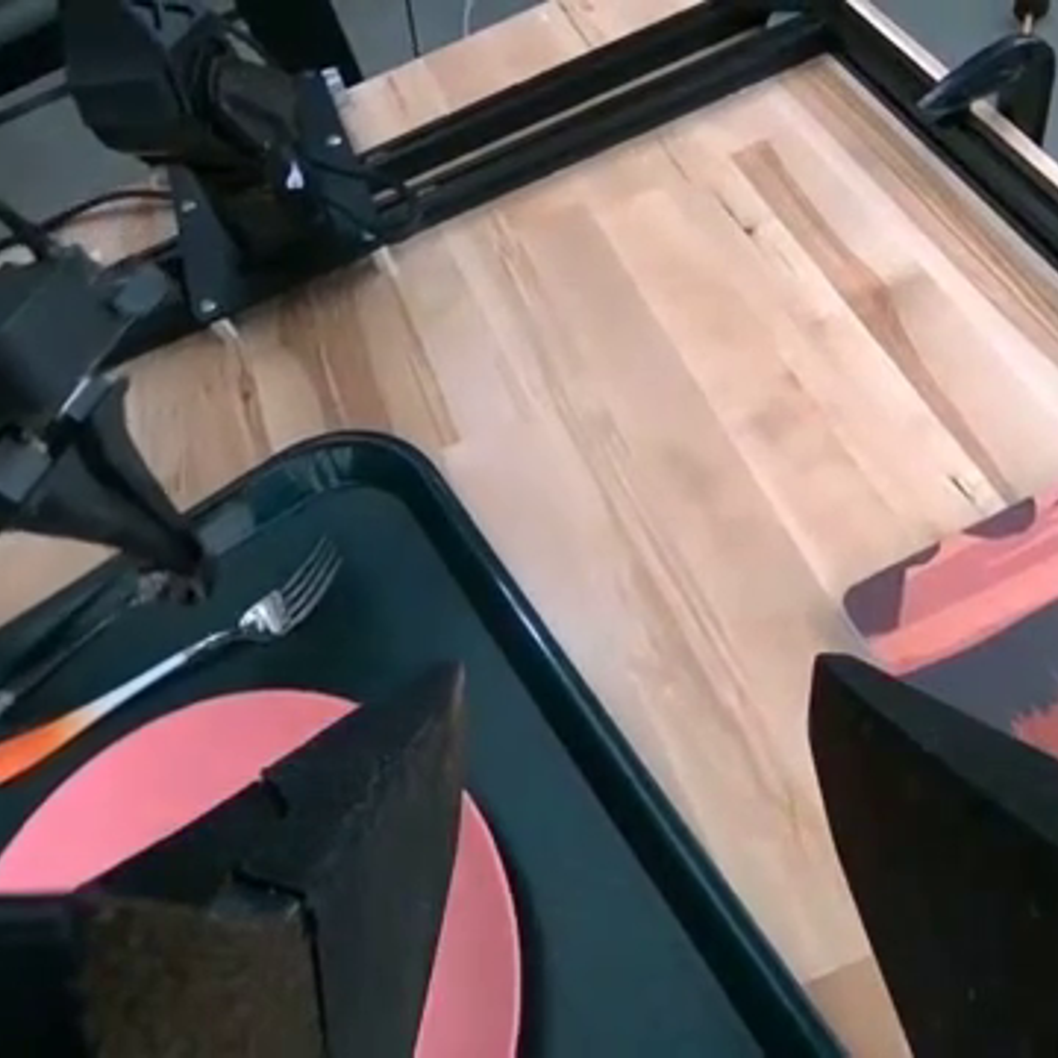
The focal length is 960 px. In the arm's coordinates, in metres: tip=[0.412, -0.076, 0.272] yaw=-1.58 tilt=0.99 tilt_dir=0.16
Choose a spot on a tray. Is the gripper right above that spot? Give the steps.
Tray: pixel (653, 980)
Going straight down, the gripper lands at: (779, 1021)
Offset right in the picture: about -0.043 m
Offset up in the picture: about 0.018 m
Picture right, in the arm's axes = (cos(yaw), sin(yaw)) = (cos(-1.58), sin(-1.58)) = (-0.009, -1.000)
Picture up, in the arm's axes = (-sin(yaw), cos(yaw)) = (1.000, -0.009)
Move = offset right * picture right + offset up * picture up = -0.043 * (-0.009, -1.000) + 0.018 * (1.000, -0.009) = (0.018, 0.043) m
Goal = tip + move = (0.412, -0.076) + (0.018, 0.043) = (0.430, -0.033) m
Length of the move = sqrt(0.018^2 + 0.043^2) = 0.047 m
Lined up (within 0.02 m)? 0.047 >= 0.02, so no
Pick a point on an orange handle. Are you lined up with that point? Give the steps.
Orange handle: pixel (27, 747)
Going straight down, the gripper lands at: (779, 1021)
Offset right in the picture: about -0.339 m
Offset up in the picture: about 0.128 m
Picture right, in the arm's axes = (cos(yaw), sin(yaw)) = (cos(-1.58), sin(-1.58)) = (-0.009, -1.000)
Picture up, in the arm's axes = (-sin(yaw), cos(yaw)) = (1.000, -0.009)
Move = offset right * picture right + offset up * picture up = -0.339 * (-0.009, -1.000) + 0.128 * (1.000, -0.009) = (0.131, 0.338) m
Goal = tip + move = (0.412, -0.076) + (0.131, 0.338) = (0.543, 0.262) m
Length of the move = sqrt(0.131^2 + 0.338^2) = 0.362 m
Lined up (within 0.02 m)? 0.362 >= 0.02, so no
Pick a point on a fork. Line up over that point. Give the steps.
Fork: pixel (277, 615)
Going straight down, the gripper lands at: (779, 1021)
Offset right in the picture: about -0.218 m
Offset up in the picture: about 0.186 m
Picture right, in the arm's axes = (cos(yaw), sin(yaw)) = (cos(-1.58), sin(-1.58)) = (-0.009, -1.000)
Picture up, in the arm's axes = (-sin(yaw), cos(yaw)) = (1.000, -0.009)
Move = offset right * picture right + offset up * picture up = -0.218 * (-0.009, -1.000) + 0.186 * (1.000, -0.009) = (0.188, 0.216) m
Goal = tip + move = (0.412, -0.076) + (0.188, 0.216) = (0.600, 0.140) m
Length of the move = sqrt(0.188^2 + 0.216^2) = 0.286 m
Already lined up (within 0.02 m)? 0.286 >= 0.02, so no
